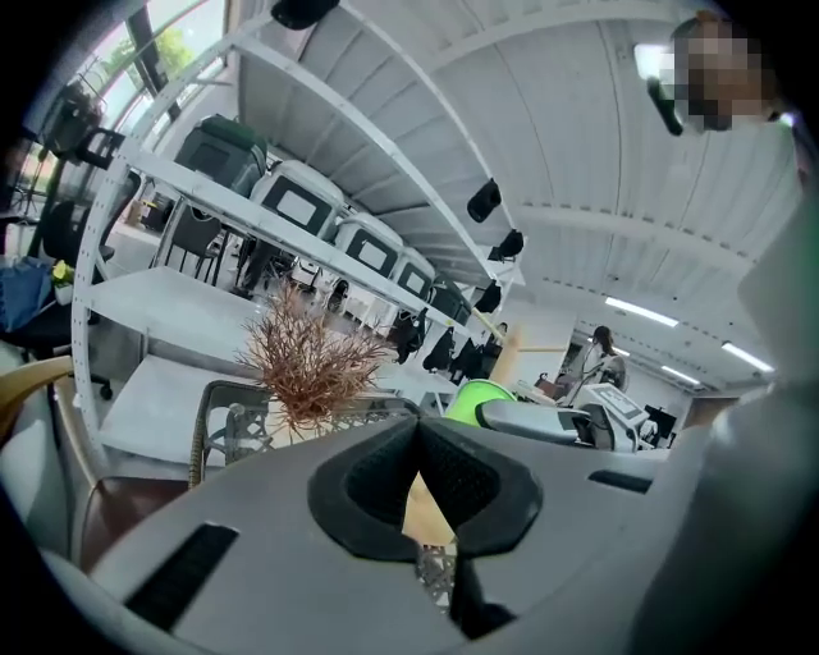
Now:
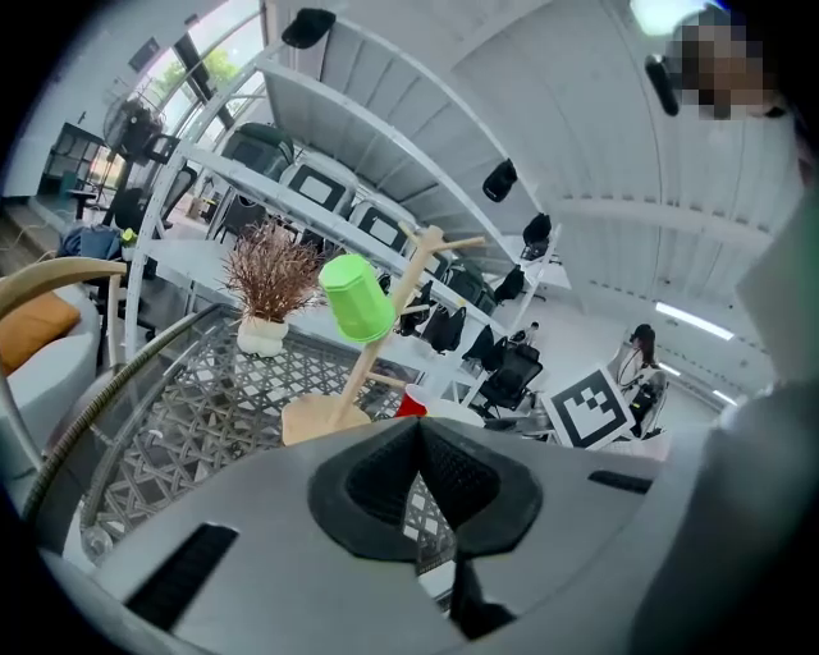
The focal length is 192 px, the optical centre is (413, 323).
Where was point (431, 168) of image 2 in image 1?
[425, 188]
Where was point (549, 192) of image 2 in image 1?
[511, 199]
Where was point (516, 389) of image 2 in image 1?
hidden
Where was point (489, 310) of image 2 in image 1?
[464, 320]
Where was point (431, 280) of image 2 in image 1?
[426, 307]
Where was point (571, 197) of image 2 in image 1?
[531, 205]
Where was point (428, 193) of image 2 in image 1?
[414, 211]
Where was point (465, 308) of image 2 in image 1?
[452, 328]
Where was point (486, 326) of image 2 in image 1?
[469, 339]
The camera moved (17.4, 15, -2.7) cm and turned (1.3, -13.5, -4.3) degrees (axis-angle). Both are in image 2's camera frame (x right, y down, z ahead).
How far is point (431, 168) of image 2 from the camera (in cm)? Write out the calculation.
Same point in image 1: (425, 188)
Lens distortion: too large to triangulate
Depth ≈ 67.9 cm
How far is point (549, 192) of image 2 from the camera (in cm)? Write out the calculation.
Same point in image 1: (511, 199)
Lens distortion: too large to triangulate
Depth ≈ 177.0 cm
